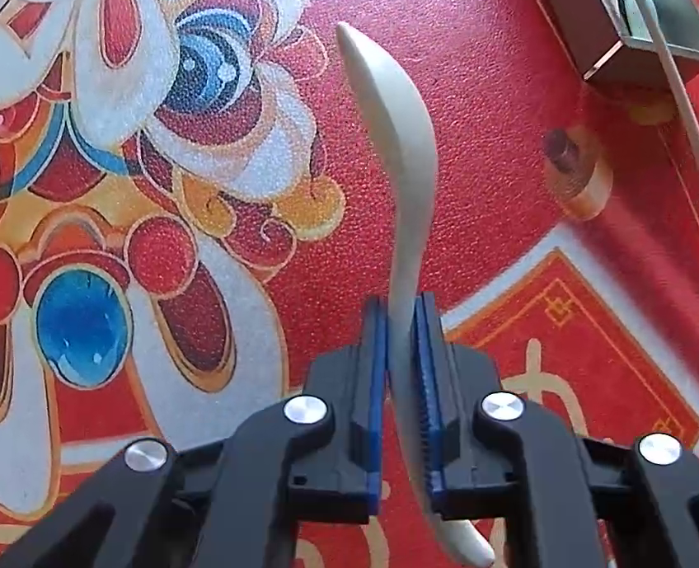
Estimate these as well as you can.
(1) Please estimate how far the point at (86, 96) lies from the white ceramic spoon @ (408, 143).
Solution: 13.5 cm
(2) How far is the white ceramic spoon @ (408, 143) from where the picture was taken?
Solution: 11.3 cm
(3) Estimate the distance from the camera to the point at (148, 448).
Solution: 7.6 cm
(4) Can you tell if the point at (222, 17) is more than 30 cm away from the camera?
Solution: no
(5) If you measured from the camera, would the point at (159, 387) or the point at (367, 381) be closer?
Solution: the point at (367, 381)
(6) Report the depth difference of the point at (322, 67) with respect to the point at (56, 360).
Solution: 4.6 cm
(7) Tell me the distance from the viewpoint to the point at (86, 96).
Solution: 16.9 cm
